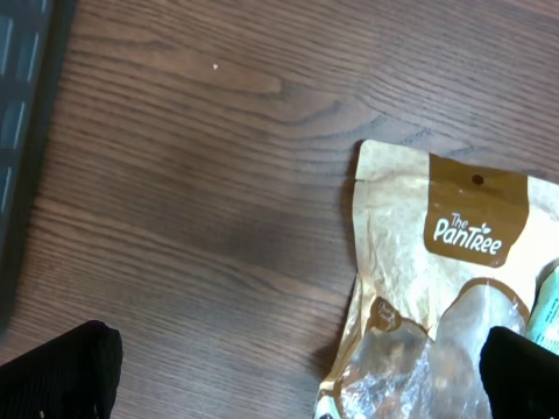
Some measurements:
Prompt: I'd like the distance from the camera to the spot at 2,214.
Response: The spot at 2,214 appears at a camera distance of 9 in.

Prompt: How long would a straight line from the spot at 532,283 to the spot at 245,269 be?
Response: The 3D distance between the spot at 532,283 and the spot at 245,269 comes to 8 in.

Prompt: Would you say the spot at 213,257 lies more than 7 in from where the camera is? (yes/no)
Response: Yes

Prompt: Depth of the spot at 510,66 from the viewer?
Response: The spot at 510,66 is at a depth of 9 in.

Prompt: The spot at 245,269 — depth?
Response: The spot at 245,269 sits 10 in from the camera.

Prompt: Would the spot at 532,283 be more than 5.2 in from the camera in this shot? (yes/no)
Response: Yes

